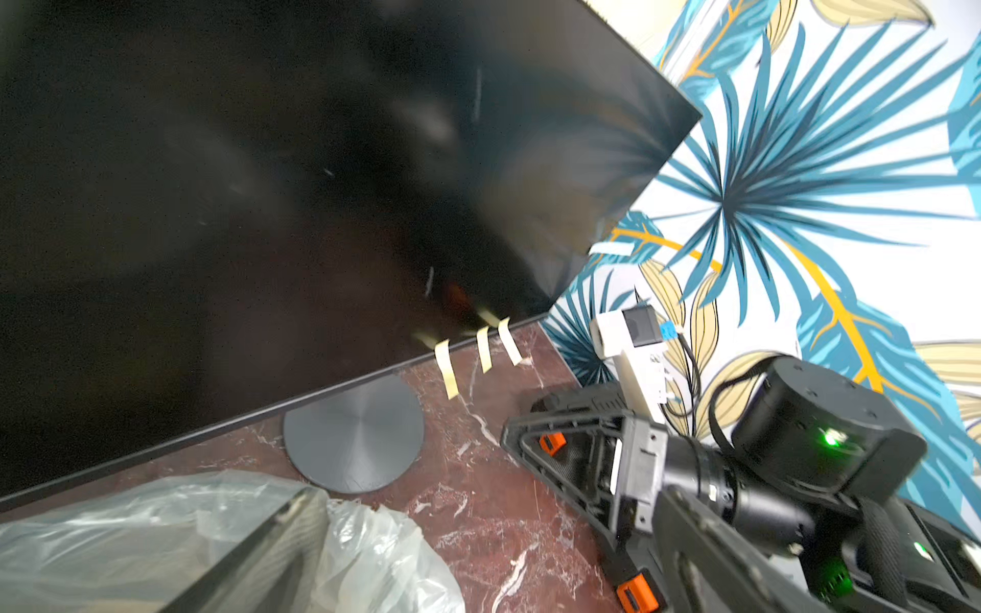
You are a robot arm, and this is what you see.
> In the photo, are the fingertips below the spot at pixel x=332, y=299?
Yes
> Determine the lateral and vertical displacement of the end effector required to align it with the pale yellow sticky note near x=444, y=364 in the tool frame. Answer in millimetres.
Left by 59 mm, then down by 179 mm
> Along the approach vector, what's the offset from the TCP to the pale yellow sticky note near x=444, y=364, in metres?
0.304 m
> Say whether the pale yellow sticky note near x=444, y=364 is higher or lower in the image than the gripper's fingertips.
Higher
